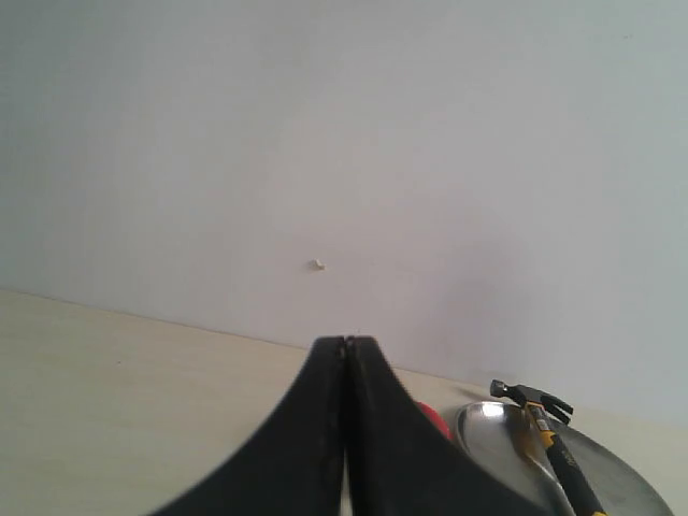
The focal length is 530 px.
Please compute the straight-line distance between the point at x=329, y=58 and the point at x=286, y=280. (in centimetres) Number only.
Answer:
28.2
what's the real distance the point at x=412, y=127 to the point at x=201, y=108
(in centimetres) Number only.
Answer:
24.9
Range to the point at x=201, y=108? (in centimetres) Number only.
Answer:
60.3
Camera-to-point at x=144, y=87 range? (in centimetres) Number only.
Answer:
58.7
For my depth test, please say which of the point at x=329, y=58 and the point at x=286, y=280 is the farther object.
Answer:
point at x=286, y=280
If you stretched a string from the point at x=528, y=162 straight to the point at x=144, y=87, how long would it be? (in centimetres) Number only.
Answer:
47.3
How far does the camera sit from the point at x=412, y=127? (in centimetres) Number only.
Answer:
64.6
